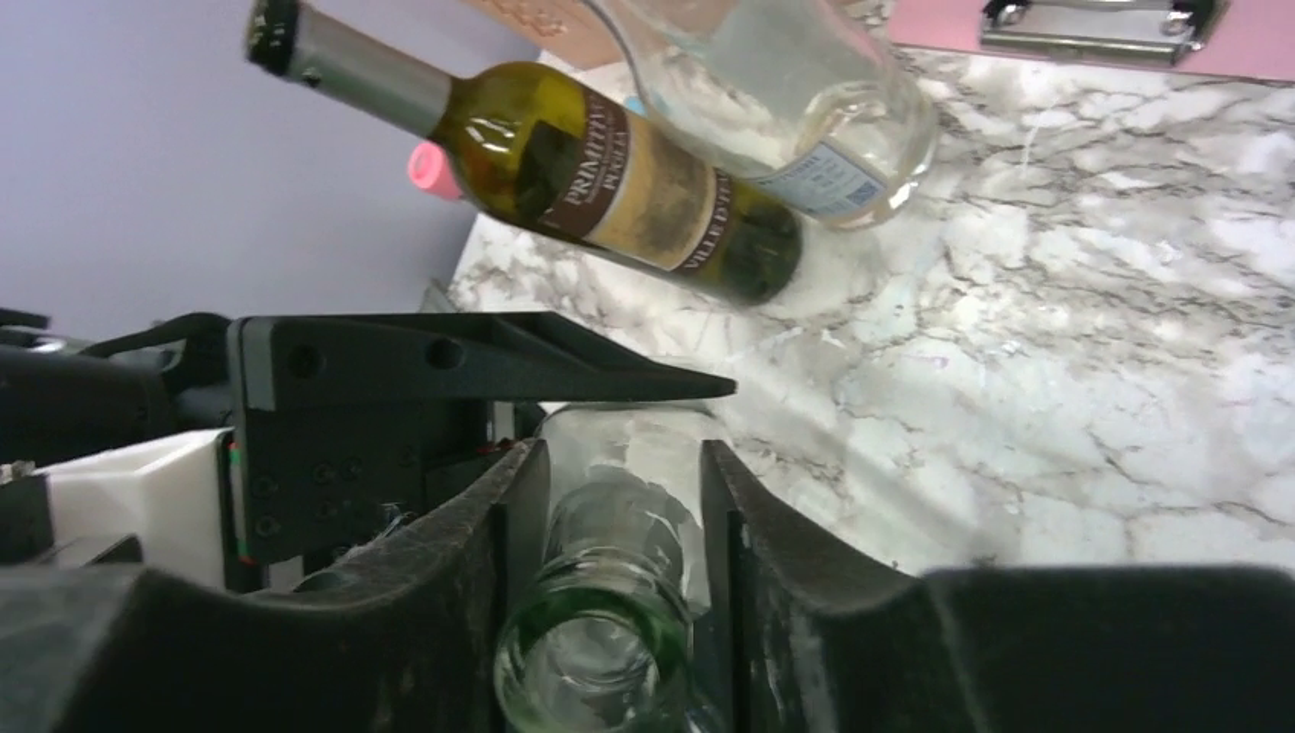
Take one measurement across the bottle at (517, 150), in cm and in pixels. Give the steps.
Actual span: about 6.8 cm
Edge pixels: (484, 209), (561, 74)
Span in pixels = sqrt((561 - 484)^2 + (209 - 74)^2) = 155 px
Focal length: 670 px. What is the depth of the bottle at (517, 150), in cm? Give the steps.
Distance = focal length * actual span / span in pixels = 670 * 6.8 / 155 = 29.4 cm
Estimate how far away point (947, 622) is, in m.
0.034
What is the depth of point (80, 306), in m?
0.611
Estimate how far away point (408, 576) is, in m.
0.074
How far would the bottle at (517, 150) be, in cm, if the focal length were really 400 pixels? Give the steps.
Distance = focal length * actual span / span in pixels = 400 * 6.8 / 155 = 17.5 cm
